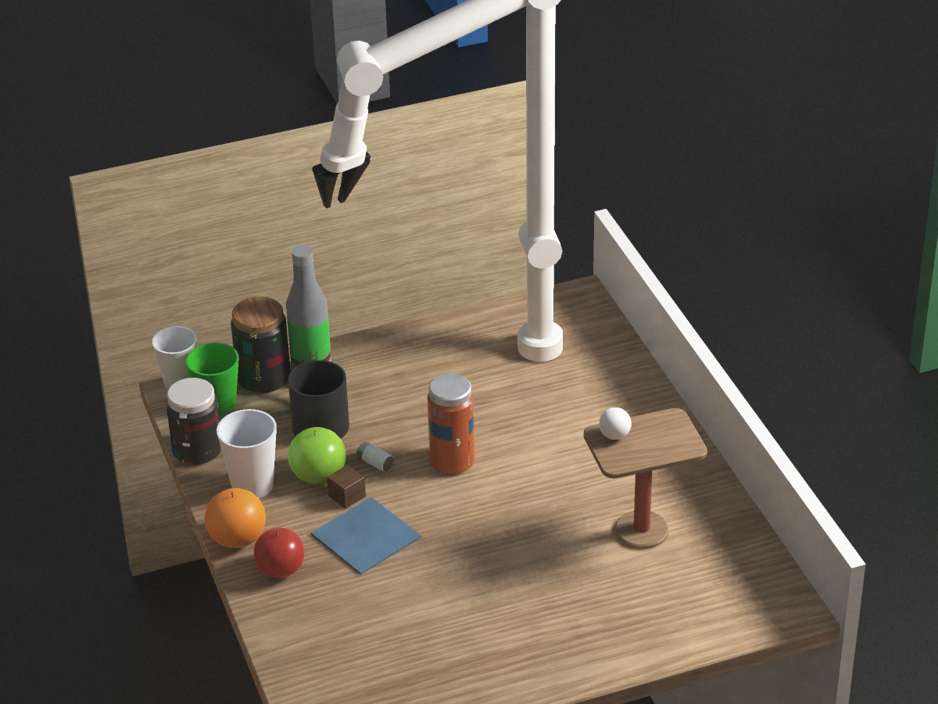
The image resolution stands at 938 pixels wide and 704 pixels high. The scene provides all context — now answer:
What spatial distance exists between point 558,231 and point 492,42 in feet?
2.66

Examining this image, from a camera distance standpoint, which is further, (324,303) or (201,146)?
(201,146)

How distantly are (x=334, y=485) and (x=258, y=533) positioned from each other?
0.453 ft

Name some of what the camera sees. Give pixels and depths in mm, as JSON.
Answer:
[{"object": "tile", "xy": [366, 535], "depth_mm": 3109}, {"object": "cup", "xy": [216, 371], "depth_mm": 3341}]

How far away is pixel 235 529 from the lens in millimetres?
3052

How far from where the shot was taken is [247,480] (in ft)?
10.33

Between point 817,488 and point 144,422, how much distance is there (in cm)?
125.8

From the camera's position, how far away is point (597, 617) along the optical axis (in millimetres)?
2982

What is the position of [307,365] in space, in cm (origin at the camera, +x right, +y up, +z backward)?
(-23.3, -2.0, -327.3)

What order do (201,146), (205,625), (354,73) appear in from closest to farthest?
(354,73), (205,625), (201,146)

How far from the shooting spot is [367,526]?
10.245 ft

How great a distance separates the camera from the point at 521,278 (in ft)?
13.04

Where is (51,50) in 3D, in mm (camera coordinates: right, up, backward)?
(-1016, 734, -5518)

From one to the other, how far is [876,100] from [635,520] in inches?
95.76

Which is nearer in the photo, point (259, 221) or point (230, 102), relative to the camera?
point (259, 221)

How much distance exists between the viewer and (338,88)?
206.59 inches

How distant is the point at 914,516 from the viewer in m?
4.15

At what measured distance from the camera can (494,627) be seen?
297.1 cm
